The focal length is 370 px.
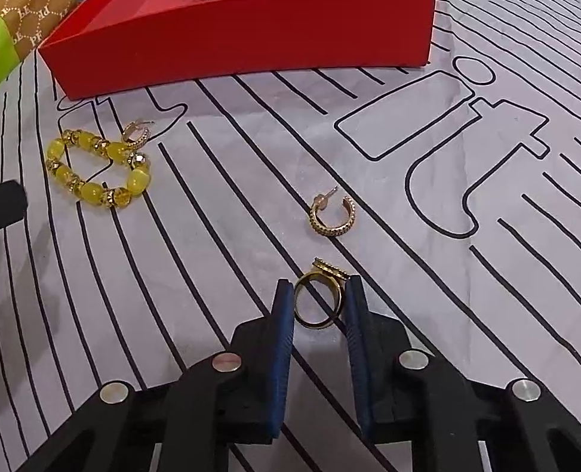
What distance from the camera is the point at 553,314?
0.11 m

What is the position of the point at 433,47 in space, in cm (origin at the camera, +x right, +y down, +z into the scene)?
(8.5, -11.2, 18.9)

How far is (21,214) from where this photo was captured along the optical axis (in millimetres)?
136

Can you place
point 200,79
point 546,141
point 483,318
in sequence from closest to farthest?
1. point 483,318
2. point 546,141
3. point 200,79

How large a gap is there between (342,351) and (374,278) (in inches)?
1.15

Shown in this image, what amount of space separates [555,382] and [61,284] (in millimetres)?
207

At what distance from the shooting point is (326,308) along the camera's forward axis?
12.9 centimetres

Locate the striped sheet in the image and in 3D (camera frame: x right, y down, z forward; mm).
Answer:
(528, 307), at (85, 28, 113)

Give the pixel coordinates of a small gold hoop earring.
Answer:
[332, 213]

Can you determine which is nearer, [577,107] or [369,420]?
[369,420]

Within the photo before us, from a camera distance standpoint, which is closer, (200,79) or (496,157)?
(496,157)

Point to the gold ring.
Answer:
[317, 298]

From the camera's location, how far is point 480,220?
13.3 cm

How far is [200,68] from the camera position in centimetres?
19.3

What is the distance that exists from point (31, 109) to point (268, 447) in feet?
0.93

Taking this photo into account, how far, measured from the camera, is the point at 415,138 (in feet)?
0.52

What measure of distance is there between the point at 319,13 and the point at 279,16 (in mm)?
20

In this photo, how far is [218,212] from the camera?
0.509 feet

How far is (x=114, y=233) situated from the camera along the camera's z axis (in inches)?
6.24

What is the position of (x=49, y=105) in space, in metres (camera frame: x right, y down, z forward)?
(-0.184, -0.092, 0.223)
